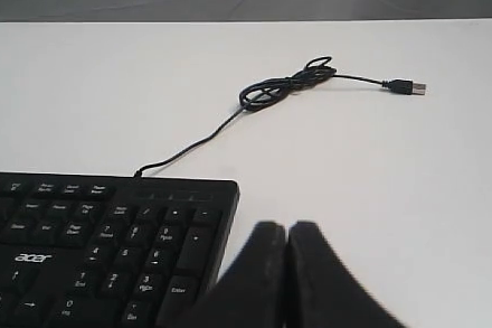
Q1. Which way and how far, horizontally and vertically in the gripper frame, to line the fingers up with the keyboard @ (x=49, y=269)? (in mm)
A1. left 126 mm / down 102 mm

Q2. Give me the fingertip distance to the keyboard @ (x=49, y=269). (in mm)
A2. ~229 mm

